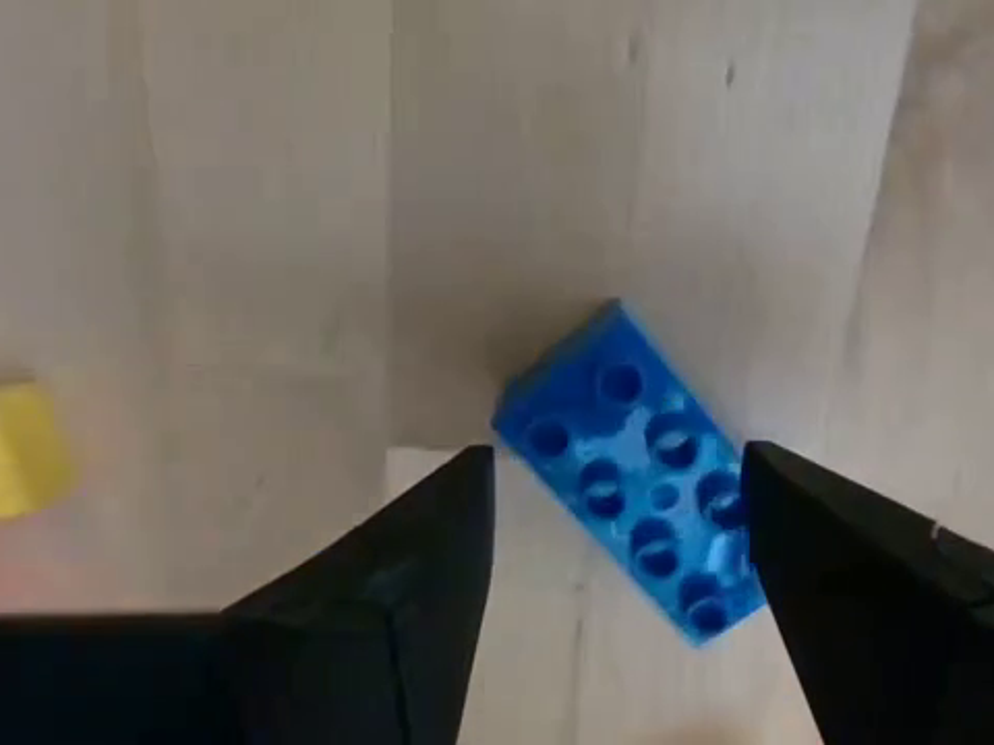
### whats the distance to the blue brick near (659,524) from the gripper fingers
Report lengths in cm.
2.2 centimetres

